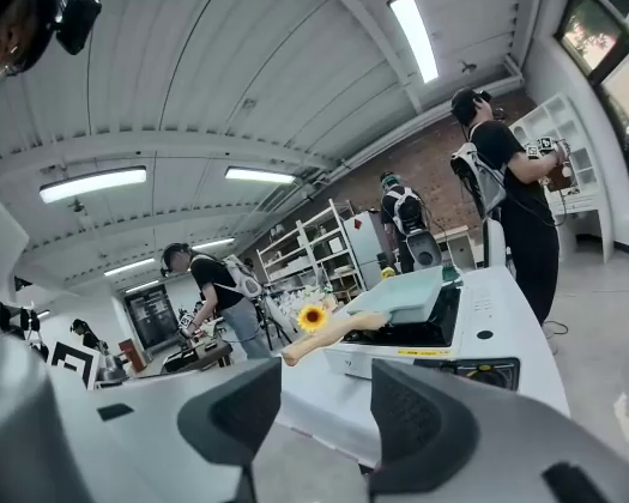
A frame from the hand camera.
the point at <284, 192> depth (from camera): 4.02 m
range to the point at <185, 289>: 4.52 m
the point at <243, 162> depth: 2.73 m
the point at <429, 155> distance from viewpoint: 2.60 m
distance camera to the point at <380, 149>: 2.99 m
the point at <435, 349> depth value: 0.20 m
